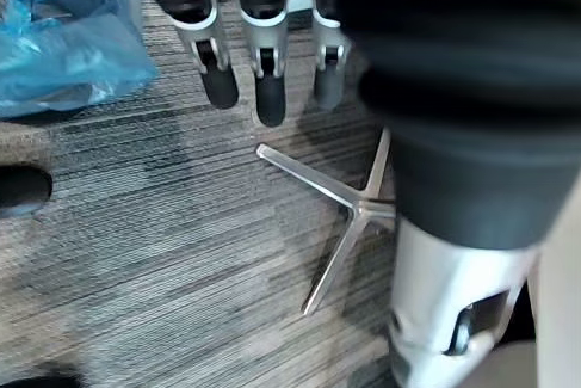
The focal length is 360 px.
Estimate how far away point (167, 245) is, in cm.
59.4
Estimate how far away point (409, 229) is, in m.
0.07
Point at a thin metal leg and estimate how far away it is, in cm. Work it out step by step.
Pixel: (358, 223)
Opposite edges: (305, 315), (362, 215)
Apparent size = sqrt((362 - 305)**2 + (315 - 215)**2) = 115 px
Actual size ~ 22.9 cm
Depth = focal length * actual size / apparent size = 360 * 22.9 / 115 = 71.7 cm
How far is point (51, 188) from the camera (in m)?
0.51
